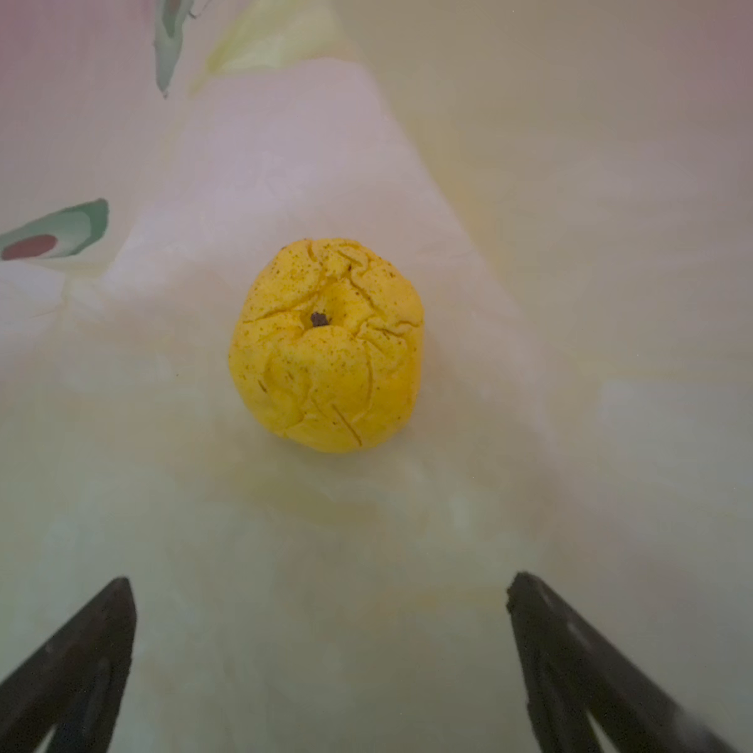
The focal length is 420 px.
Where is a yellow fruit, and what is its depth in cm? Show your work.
Pixel: (325, 346)
Endpoints: (297, 442), (367, 248)
Size in the image = √((367 - 297)² + (442 - 248)²) = 206 px
Real size ≈ 6.8 cm
Depth = focal length × real size / size in the image = 420 × 6.8 / 206 = 13.9 cm
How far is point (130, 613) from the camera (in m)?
0.10
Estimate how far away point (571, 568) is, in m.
0.14
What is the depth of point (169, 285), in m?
0.23
